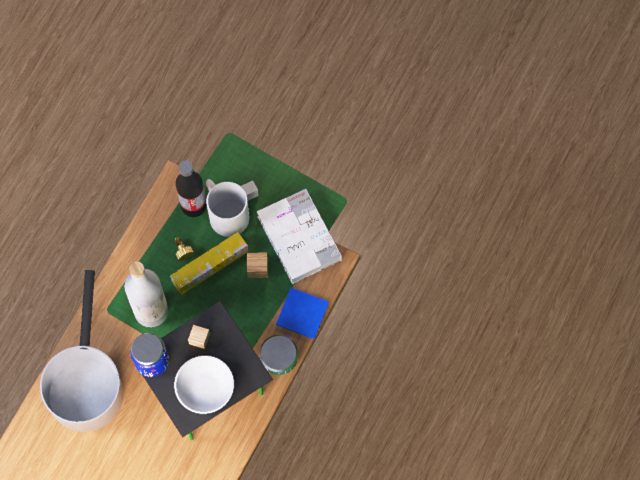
Is the surface at (331,327) farther from the camera than the bottle at (190,190), or is it the other way around?
Answer:
The surface at (331,327).
Checking: how far is the book at (299,236) from my camera right now?
Answer:
Approx. 11.8 feet.
What's the 3D distance the bottle at (190,190) to the book at (299,236)?
Answer:
Approx. 0.9 feet.
What distance separates the tile at (302,313) from the camera?
Answer:
Approx. 11.7 feet.
